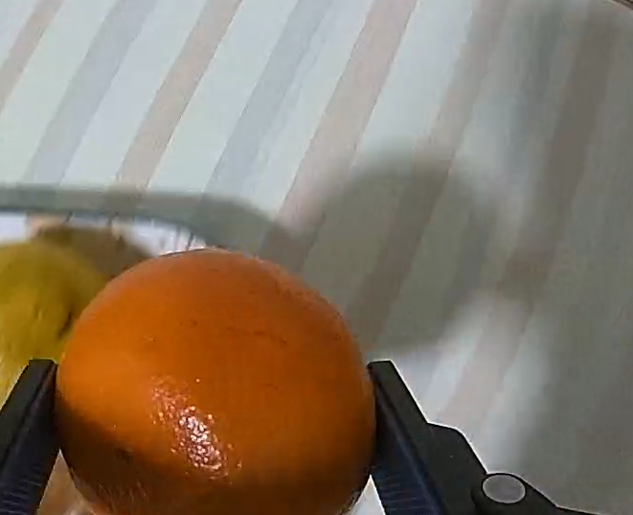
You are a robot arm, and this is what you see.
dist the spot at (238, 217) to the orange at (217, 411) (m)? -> Around 0.128 m
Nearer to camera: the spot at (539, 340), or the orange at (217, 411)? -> The orange at (217, 411)
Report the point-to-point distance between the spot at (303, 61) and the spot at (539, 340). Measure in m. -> Around 0.132 m
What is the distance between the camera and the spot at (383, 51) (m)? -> Around 0.212 m
